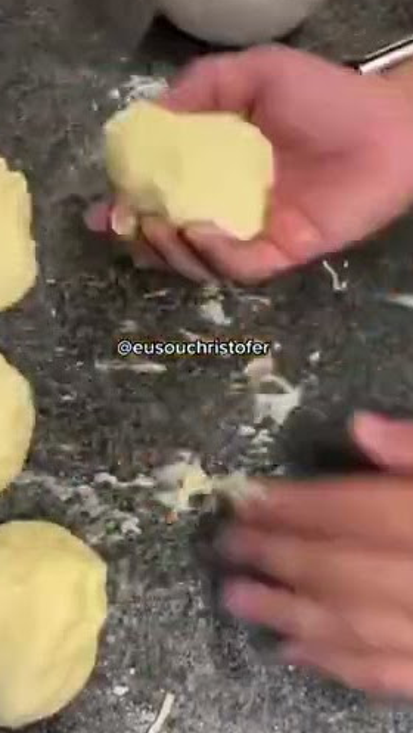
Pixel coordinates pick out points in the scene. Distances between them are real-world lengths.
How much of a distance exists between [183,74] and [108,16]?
0.11 metres

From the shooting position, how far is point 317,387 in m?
0.96

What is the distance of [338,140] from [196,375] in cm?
18

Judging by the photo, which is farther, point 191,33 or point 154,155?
point 191,33

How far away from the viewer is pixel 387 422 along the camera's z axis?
877 mm

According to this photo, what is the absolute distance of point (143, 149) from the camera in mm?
918

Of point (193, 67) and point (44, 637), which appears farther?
point (193, 67)

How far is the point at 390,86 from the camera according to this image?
97 cm

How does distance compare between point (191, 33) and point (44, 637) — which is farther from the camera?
point (191, 33)

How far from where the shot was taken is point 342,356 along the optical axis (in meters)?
0.97

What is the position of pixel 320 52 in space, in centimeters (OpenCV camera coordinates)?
(9, -24, 110)

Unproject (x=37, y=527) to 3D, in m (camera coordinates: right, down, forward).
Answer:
(-0.10, 0.10, 0.88)

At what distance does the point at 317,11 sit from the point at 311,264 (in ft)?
0.73

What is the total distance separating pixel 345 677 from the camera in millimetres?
832

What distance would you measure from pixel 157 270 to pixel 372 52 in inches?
9.9

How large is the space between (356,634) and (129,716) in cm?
14

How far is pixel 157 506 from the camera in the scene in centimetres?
91

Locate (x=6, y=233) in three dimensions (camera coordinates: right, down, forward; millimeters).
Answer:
(-129, -86, 946)

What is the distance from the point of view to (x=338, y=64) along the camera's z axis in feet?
3.43

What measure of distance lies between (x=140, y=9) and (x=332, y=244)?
0.88 feet

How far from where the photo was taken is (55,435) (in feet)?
3.04
